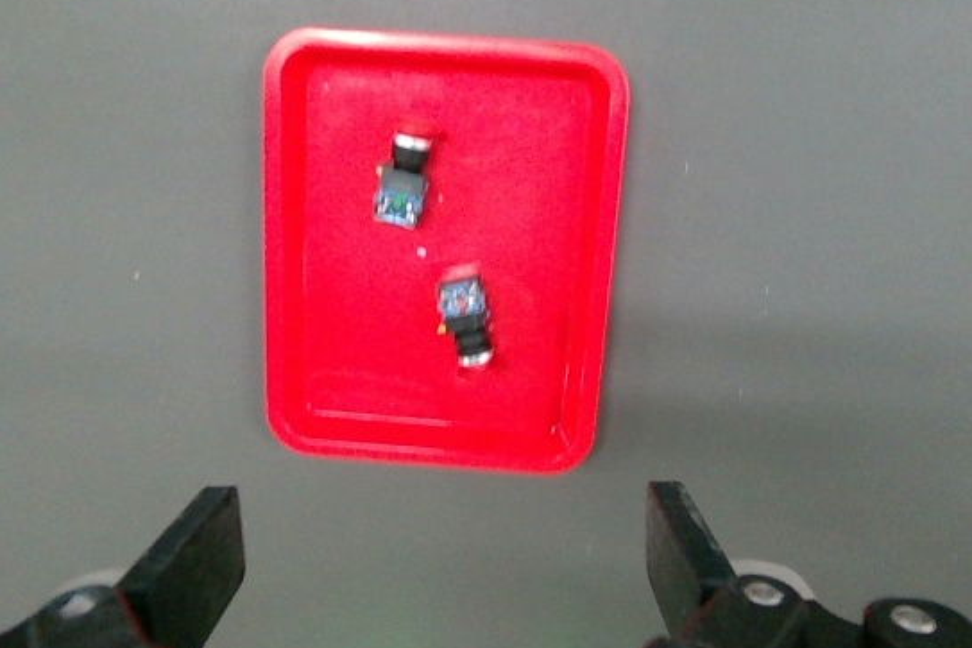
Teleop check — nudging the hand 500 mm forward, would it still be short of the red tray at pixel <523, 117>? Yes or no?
no

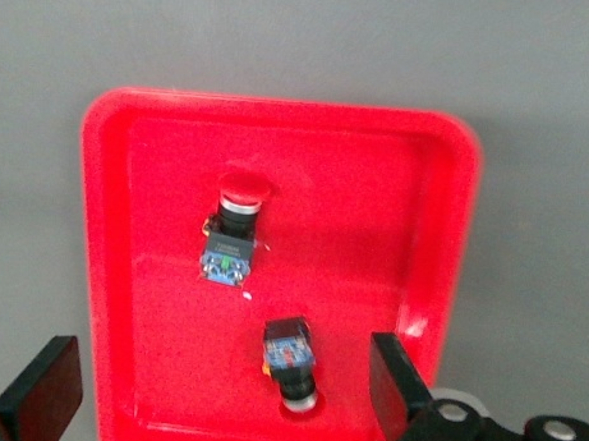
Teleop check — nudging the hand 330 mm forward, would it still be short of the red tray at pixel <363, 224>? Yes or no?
no

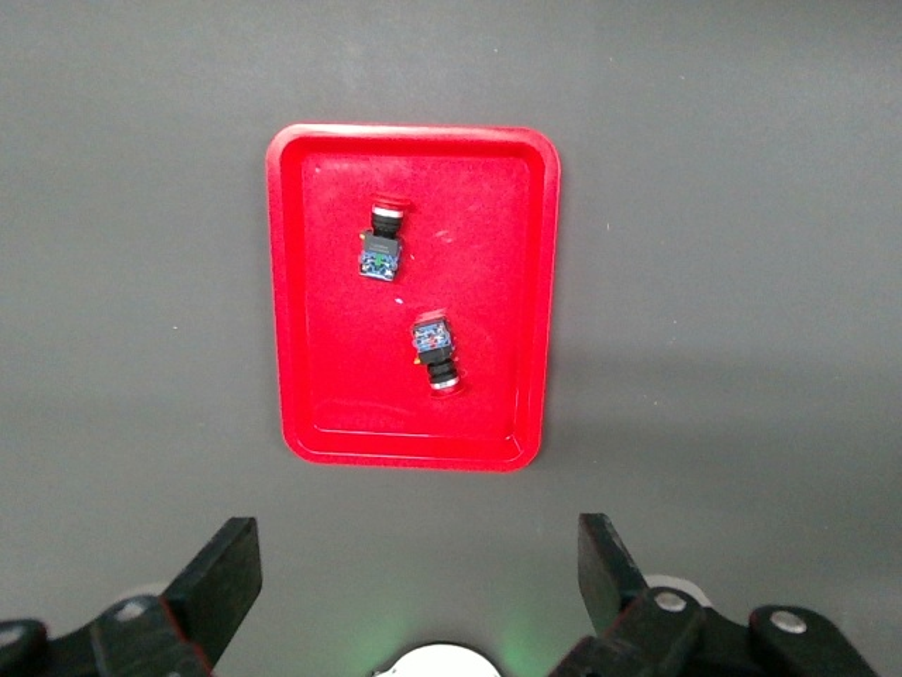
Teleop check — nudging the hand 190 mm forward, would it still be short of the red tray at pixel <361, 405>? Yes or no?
yes

